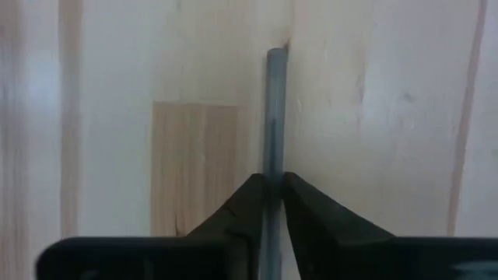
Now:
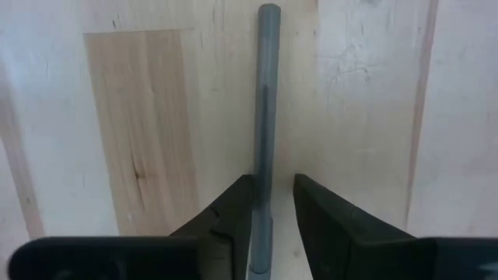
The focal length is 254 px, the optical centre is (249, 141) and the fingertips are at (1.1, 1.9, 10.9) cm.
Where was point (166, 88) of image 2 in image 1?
[217, 155]
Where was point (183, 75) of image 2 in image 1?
[235, 146]
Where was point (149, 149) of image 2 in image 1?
[193, 211]
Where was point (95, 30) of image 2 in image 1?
[164, 99]
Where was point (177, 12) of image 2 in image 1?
[235, 92]
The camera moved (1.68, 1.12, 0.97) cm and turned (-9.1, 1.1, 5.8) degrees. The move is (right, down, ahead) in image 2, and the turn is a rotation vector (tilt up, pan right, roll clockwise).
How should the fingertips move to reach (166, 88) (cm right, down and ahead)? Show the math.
Same point in image 1: (217, 155)
Lens distortion: small
Corrected for the turn = (217, 155) rotated by (9.1, -1.1, -5.8) degrees = (211, 118)
Shift in x = 211 - 166 = 45 px
Pixels from centre = 211 - 249 = -38 px
Depth = (focal length · move right - pixels from centre · move ahead) / shift = (254 · 1.68 - (-38) · 0.97) / 45 = (426.72 - (-36.86)) / 45 = 463.58 / 45 = 10.3 cm
Right of the camera = (x - centre x) · depth / focal length = (166 - 249) · 10.3 / 254 = -3.4 cm
Down from the camera = (y - centre y) · depth / focal length = (88 - 141) · 10.3 / 254 = -2.1 cm
From the fingertips = (right, down, depth) - fingertips = (-3.4, -2.1, 10.3) - (1.1, 1.9, 10.9) = (-4.5, -4.0, -0.6) cm
Between the fingers? no
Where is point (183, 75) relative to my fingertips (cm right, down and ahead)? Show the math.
Same point in image 1: (235, 146)
Lens distortion: small
Corrected for the turn = (235, 146) rotated by (9.1, -1.1, -5.8) degrees = (228, 107)
Shift in x = 228 - 183 = 45 px
Pixels from centre = 228 - 249 = -21 px
Depth = (focal length · move right - pixels from centre · move ahead) / shift = (254 · 1.68 - (-21) · 0.97) / 45 = (426.72 - (-20.37)) / 45 = 447.09 / 45 = 9.9 cm
Right of the camera = (x - centre x) · depth / focal length = (183 - 249) · 9.9 / 254 = -2.6 cm
Down from the camera = (y - centre y) · depth / focal length = (75 - 141) · 9.9 / 254 = -2.6 cm
From the fingertips = (right, down, depth) - fingertips = (-2.6, -2.6, 9.9) - (1.1, 1.9, 10.9) = (-3.7, -4.5, -1.0) cm
Between the fingers? no
